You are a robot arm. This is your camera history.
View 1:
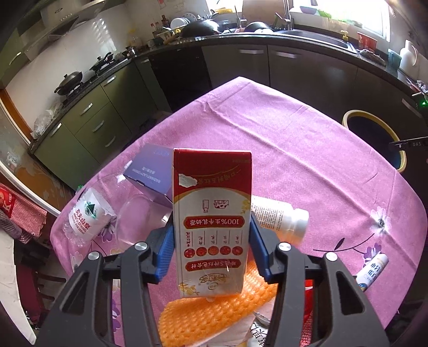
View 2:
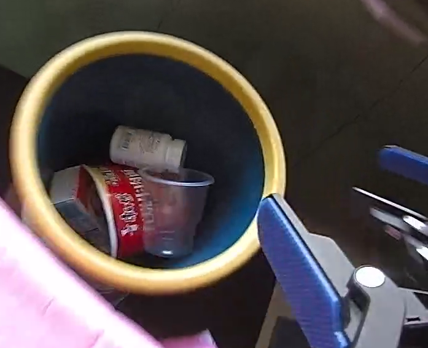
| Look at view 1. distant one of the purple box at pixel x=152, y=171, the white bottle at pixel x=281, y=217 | The purple box. |
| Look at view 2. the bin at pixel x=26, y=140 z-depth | 26.0 cm. |
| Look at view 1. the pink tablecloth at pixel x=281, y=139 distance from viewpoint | 25.6 cm. |
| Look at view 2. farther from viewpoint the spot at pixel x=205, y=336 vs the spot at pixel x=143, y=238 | The spot at pixel x=143, y=238. |
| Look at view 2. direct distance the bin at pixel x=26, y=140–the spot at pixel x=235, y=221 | 20.4 cm. |
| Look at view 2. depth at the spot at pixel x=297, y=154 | 83.7 cm. |
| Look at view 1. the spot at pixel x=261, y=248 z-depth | 7.8 cm. |
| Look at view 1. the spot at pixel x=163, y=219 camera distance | 22.1 cm. |
